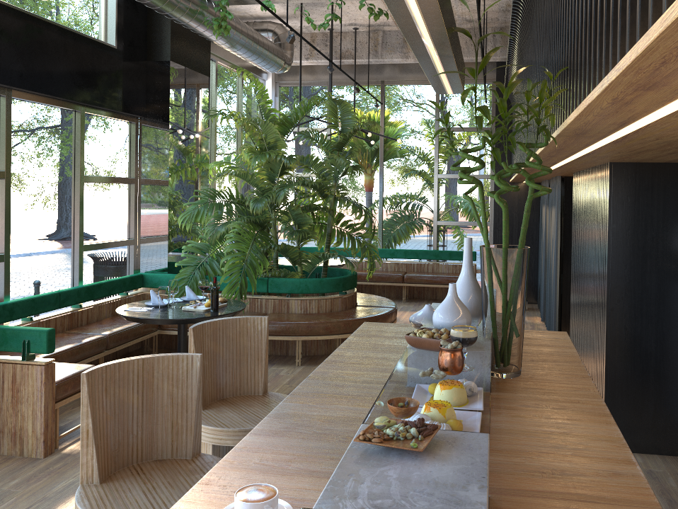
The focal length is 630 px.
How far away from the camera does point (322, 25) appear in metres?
6.06

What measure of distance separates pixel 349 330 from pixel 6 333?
3213 millimetres

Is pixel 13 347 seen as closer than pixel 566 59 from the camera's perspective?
No

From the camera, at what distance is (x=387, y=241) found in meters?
11.1

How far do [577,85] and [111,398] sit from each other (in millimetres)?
2072

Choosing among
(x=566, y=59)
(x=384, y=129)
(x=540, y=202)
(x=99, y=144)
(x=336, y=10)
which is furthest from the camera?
(x=384, y=129)

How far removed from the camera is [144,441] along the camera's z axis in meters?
2.59

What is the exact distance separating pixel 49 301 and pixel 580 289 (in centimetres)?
478

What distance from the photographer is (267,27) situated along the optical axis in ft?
30.5

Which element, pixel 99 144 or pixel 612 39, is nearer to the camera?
pixel 612 39

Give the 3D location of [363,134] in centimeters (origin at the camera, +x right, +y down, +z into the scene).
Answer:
(43, -213, 1102)

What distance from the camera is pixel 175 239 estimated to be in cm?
756

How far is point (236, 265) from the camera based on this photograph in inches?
267

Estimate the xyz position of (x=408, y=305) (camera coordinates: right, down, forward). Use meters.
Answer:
(1.12, 0.82, 10.20)

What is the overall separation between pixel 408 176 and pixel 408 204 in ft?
1.59

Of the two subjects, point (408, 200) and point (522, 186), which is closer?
point (522, 186)

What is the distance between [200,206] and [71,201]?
4.63 feet

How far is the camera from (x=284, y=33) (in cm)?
926

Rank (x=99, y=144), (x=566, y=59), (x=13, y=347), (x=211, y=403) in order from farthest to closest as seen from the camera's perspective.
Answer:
1. (x=99, y=144)
2. (x=13, y=347)
3. (x=211, y=403)
4. (x=566, y=59)

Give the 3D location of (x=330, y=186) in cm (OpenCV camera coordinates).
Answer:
(-10, -80, 739)

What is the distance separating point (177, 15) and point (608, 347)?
4966mm

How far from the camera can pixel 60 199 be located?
20.6 feet

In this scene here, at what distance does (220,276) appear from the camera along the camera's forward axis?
7166 mm
